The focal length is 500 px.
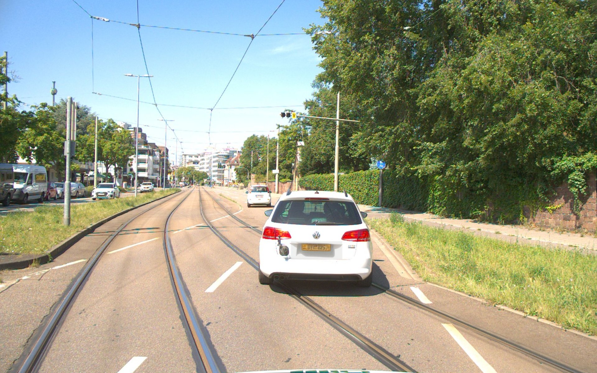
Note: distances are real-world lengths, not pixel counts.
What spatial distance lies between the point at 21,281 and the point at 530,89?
16.8 m

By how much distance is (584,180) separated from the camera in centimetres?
1688

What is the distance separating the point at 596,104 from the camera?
55.4 feet

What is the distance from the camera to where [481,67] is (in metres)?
18.5

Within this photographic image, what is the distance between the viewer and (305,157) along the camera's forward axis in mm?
60172

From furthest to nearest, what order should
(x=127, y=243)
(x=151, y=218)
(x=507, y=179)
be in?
(x=151, y=218) > (x=507, y=179) > (x=127, y=243)

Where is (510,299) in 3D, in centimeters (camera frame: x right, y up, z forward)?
(283, -152, 688)

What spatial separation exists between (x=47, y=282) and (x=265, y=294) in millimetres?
3564

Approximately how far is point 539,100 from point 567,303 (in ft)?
41.0

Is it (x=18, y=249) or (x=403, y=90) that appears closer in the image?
(x=18, y=249)

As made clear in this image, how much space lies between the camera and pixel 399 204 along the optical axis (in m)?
31.5

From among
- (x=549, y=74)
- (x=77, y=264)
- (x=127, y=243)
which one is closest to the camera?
(x=77, y=264)

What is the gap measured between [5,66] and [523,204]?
32076 millimetres

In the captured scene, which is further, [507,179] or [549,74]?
[507,179]

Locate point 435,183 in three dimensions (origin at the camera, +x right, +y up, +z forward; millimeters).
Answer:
(6463, -1, 24507)

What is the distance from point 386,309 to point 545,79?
14673mm

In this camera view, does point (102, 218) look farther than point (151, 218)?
No

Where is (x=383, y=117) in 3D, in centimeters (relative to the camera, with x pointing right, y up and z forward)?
(423, 335, 2649)

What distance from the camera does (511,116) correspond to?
18.1m

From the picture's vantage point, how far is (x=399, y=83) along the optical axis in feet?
94.5

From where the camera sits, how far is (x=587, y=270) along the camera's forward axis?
860cm

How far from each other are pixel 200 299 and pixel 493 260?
6.52 meters

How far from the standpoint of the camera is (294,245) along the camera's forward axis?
6609mm
